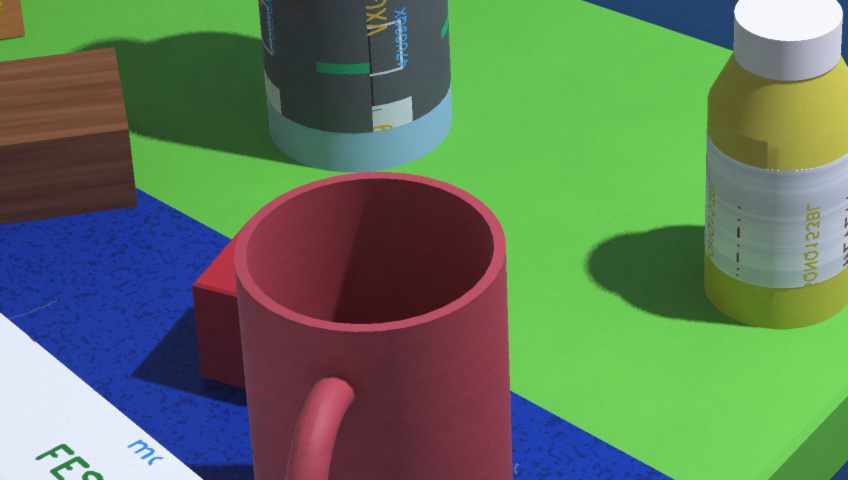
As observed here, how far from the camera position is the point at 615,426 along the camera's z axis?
32.54 inches

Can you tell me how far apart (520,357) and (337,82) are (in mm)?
117

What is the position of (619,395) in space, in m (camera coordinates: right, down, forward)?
(0.056, 0.044, 0.838)

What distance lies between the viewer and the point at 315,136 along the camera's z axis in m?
0.930

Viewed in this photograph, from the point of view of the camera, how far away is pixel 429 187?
2.478ft

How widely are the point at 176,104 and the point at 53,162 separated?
0.243 feet

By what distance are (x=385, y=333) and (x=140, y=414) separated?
0.152m

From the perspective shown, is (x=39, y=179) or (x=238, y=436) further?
(x=39, y=179)

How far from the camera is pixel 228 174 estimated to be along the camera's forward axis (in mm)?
936

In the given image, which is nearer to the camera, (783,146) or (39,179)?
(783,146)

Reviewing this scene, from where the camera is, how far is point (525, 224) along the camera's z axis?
35.73 inches

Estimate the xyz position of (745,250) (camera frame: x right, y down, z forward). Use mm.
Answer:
(92, 3, 847)

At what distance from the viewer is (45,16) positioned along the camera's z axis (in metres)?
1.020

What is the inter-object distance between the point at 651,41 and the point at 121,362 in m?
0.235

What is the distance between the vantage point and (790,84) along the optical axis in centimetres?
81.9

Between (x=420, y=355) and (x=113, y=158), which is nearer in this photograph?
(x=420, y=355)

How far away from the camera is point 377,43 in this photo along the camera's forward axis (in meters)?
0.907
